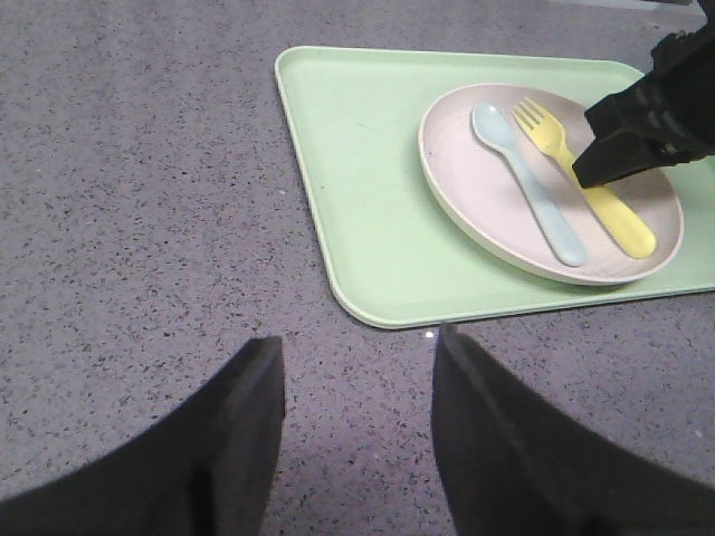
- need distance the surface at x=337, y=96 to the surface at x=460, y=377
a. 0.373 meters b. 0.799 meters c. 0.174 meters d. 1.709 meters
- a
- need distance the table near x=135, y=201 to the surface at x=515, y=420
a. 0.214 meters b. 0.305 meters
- b
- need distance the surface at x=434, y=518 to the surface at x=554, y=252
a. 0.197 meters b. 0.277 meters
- a
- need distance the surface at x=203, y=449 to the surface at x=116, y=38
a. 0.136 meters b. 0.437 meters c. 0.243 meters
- b
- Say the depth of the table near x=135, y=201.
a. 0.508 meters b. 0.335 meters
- b
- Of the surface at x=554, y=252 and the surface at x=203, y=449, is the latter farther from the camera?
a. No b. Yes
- a
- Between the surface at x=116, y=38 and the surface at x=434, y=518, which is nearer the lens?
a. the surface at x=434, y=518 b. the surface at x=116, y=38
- a
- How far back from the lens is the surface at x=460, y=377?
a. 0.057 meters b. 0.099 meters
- b
